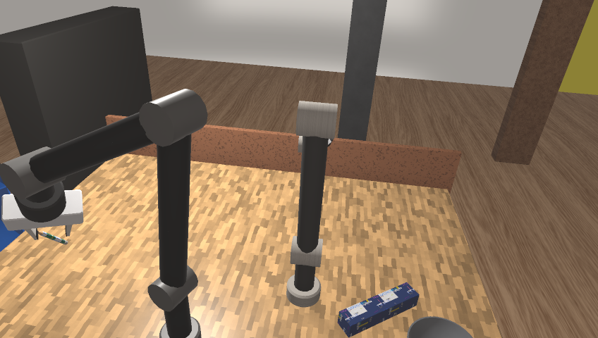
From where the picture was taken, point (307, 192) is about 0.721 m away.
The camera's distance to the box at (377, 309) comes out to 0.831 m.
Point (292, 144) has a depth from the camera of 1.325 m.
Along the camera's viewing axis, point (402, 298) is 0.859 m out.
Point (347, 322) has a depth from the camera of 0.801 m.
